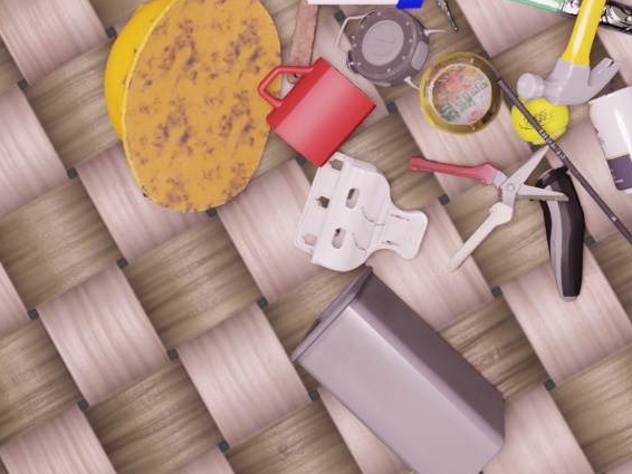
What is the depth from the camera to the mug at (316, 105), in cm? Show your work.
Edge pixels: (270, 71), (347, 139)
Real size parallel to the image plane ≈ 11.8 cm
Size in pixels = √((347 − 270)² + (139 − 71)²) = 103 px
Focal length ≈ 1020 px
Distance = focal length × real size / size in pixels = 1020 × 11.8 / 103 = 116.9 cm
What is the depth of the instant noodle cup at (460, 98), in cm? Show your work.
Edge pixels: (419, 95), (501, 95)
Real size parallel to the image plane ≈ 9.4 cm
Size in pixels = 501 − 419 = 82 px
Distance = focal length × real size / size in pixels = 1020 × 9.4 / 82 = 116.9 cm
